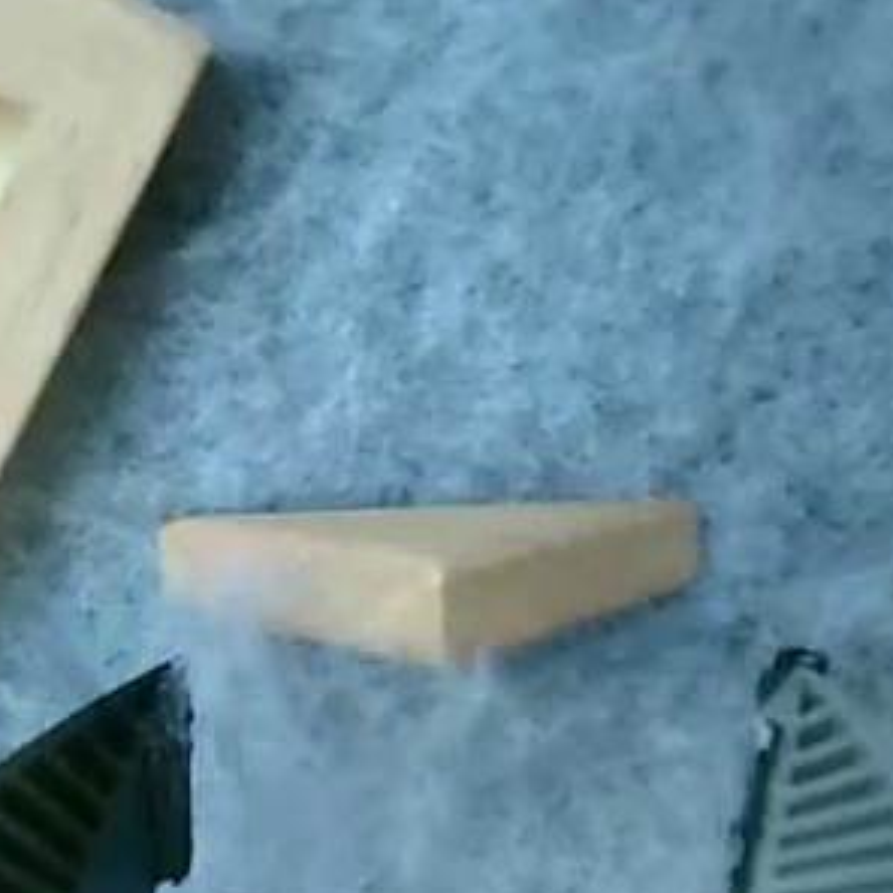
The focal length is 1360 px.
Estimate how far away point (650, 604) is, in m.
0.12
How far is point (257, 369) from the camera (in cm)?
11.7
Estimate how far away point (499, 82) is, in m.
0.11
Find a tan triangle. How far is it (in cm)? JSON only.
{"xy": [432, 583], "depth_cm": 10.0}
